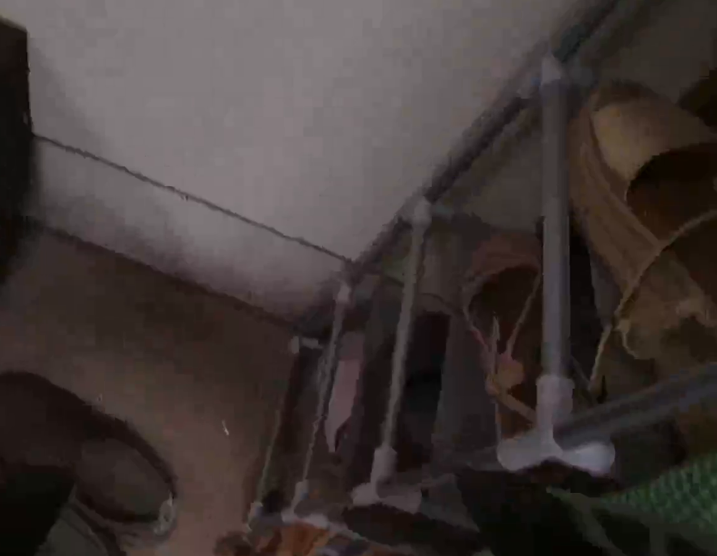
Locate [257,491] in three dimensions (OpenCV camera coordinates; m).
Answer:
(-0.119, 0.266, 0.726)

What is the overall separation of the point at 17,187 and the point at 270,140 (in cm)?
29.5

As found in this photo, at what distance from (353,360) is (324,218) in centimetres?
15.9

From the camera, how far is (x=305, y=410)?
2.464ft

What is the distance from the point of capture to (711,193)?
35.5cm

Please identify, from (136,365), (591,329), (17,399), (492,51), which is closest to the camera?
(591,329)

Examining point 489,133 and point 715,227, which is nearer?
point 715,227

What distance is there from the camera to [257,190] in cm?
62.2

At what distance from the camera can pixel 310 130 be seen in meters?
0.539

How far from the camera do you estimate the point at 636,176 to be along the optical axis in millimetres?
329

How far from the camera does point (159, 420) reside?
71.4 cm

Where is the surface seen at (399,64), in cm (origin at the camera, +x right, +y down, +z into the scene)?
(3.4, -16.3, 46.7)

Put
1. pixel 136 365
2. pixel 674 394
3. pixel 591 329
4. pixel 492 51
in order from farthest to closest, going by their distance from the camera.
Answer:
pixel 136 365, pixel 492 51, pixel 591 329, pixel 674 394

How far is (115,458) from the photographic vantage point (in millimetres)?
619

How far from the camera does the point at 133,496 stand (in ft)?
2.017

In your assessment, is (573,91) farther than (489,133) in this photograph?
No

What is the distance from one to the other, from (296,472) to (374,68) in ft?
1.472

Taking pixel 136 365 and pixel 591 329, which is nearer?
pixel 591 329

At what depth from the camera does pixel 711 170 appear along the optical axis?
357mm

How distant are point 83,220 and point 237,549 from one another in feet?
1.495

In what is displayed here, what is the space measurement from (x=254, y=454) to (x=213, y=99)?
0.445 meters

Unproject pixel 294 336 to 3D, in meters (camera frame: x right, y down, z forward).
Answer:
(-0.085, 0.081, 0.847)

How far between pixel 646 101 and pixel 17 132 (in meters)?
0.534
